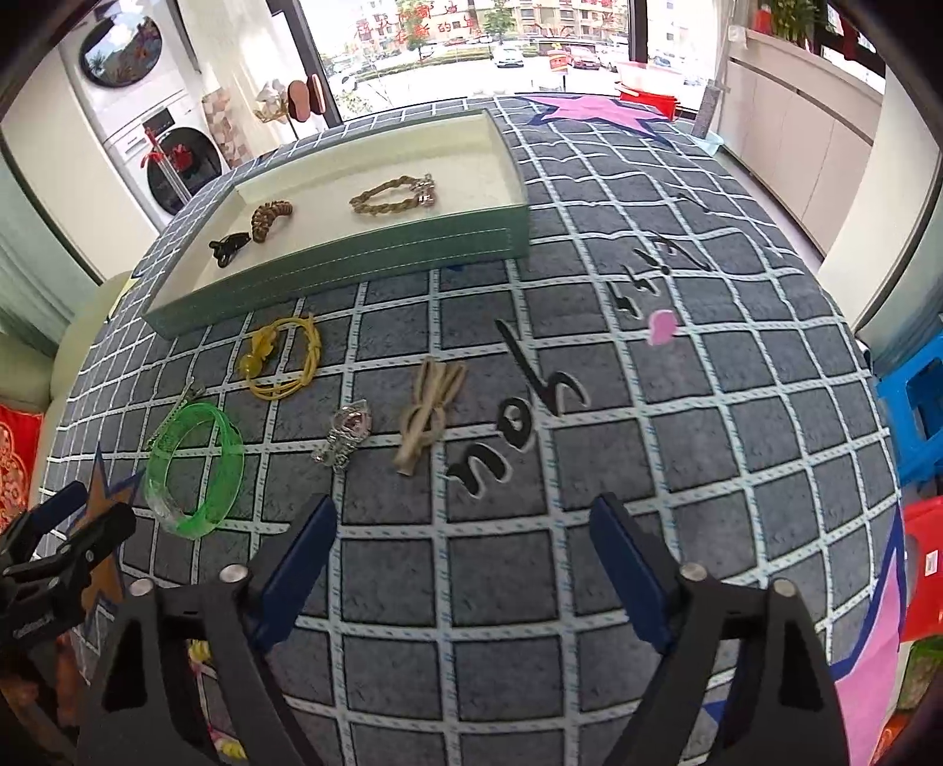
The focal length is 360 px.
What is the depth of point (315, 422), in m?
0.160
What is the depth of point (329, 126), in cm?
152.6
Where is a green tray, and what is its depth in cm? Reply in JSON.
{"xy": [364, 259], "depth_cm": 18.5}
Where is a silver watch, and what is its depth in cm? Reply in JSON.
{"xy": [349, 436], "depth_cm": 15.0}
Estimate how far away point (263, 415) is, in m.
0.167
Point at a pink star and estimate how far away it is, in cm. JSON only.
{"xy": [596, 111], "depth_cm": 31.9}
